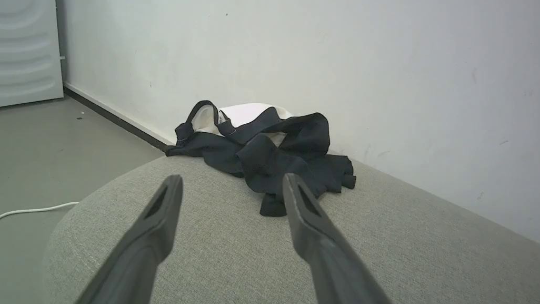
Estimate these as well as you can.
What depth does the camera see the garment located at [265, 152] at? No need to be exact. Around 14 in.
What distance is the spot at [278, 246] from the camera at? No need to be exact. 12 in.
what is distance of the spot at [67, 46] to the camera
No need to be exact. It's roughly 47 in from the lens.
what's the real distance the garment located at [265, 152] to the spot at [253, 141]
No need to be exact. That's roughly 1 in.
Would you say the spot at [471, 181] is behind the spot at [186, 169], depth-wise, from the camera's view? yes
Is the spot at [105, 124] more remote from the camera than the spot at [253, 141]? yes
